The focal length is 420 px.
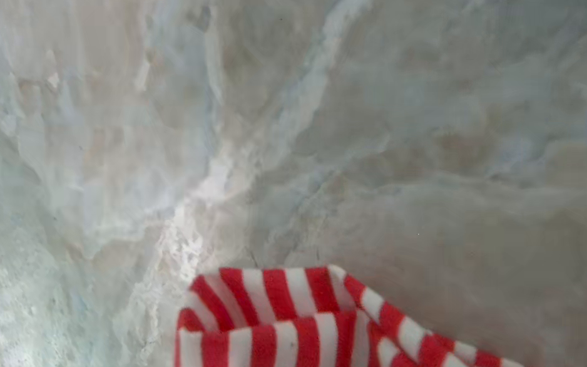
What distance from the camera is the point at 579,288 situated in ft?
0.246

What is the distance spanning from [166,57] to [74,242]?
97mm

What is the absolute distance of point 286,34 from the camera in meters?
0.100

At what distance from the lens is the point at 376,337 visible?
0.095m

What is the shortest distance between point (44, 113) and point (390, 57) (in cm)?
14.9

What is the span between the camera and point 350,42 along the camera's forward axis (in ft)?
0.300

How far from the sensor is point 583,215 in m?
0.073

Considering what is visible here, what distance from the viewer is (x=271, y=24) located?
0.335 ft

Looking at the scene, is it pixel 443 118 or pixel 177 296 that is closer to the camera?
pixel 443 118

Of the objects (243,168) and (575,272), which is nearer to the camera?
(575,272)

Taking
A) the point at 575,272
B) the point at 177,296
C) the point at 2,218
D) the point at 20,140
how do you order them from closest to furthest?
the point at 575,272, the point at 177,296, the point at 20,140, the point at 2,218

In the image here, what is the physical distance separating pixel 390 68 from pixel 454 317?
51mm

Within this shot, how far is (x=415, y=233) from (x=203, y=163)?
6.5cm

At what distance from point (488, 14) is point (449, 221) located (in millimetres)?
37

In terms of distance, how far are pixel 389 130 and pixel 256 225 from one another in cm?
4.6

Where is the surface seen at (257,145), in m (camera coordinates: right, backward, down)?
(-0.009, -0.112, -0.009)

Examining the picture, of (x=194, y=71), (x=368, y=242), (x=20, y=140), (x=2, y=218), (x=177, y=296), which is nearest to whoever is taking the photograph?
(x=368, y=242)

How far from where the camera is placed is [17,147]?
19.4 centimetres

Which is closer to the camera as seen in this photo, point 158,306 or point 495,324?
point 495,324

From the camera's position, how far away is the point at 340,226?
0.335 feet

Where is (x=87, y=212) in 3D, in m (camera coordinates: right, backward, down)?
(-0.082, -0.169, 0.011)

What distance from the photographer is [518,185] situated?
0.078 meters

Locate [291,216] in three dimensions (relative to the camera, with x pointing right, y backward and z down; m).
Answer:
(0.000, -0.110, 0.008)
